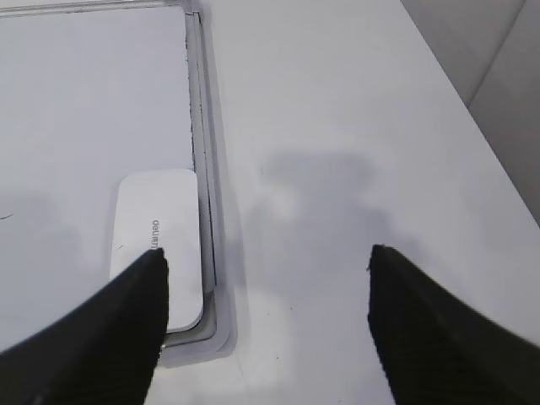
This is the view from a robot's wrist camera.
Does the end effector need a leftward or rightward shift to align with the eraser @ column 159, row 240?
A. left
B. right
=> A
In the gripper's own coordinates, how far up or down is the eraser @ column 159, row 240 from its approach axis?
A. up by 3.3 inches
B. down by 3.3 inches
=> B
